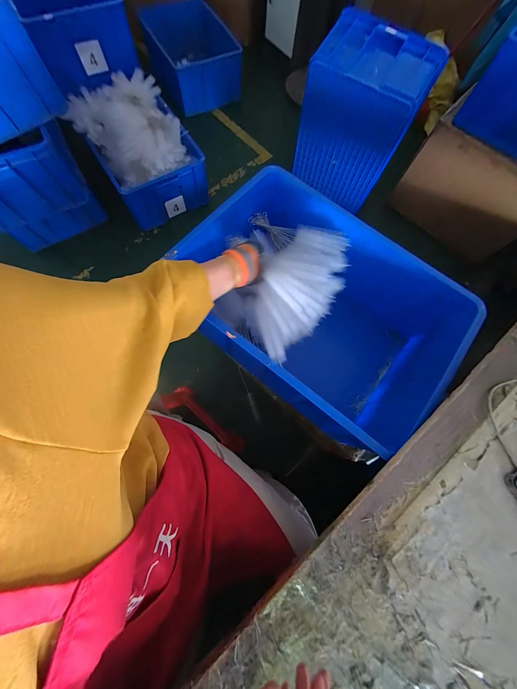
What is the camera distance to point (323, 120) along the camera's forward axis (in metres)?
0.95

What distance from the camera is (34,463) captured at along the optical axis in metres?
0.14

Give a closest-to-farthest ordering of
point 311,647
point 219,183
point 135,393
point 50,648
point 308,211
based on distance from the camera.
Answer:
1. point 50,648
2. point 135,393
3. point 311,647
4. point 308,211
5. point 219,183

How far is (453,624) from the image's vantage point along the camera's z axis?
34.1 cm

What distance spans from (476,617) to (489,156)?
1.44 metres

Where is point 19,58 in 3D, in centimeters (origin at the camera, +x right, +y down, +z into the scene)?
(-68.3, -81.9, 68.9)

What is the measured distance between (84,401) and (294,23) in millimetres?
2231

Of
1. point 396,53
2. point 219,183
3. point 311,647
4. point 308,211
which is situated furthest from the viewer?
point 219,183

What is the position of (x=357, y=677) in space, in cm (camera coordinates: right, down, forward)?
(12.8, 43.2, 31.9)

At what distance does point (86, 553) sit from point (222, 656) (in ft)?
1.10

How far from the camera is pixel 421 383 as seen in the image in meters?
0.52

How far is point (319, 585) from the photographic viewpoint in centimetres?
34.8

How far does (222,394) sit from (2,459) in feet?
3.12

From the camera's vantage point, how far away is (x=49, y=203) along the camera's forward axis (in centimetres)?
94.9

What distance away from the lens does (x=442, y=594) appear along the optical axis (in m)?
0.35

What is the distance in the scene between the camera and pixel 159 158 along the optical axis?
1.08 m

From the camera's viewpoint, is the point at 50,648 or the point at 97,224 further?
the point at 97,224

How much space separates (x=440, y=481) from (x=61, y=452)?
50.2cm

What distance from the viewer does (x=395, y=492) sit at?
38.9 cm

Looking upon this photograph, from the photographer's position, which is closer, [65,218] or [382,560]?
[382,560]

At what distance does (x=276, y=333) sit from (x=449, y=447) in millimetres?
348

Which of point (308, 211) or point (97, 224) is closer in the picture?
point (308, 211)

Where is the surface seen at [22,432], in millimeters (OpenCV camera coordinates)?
(-128, 47, 132)
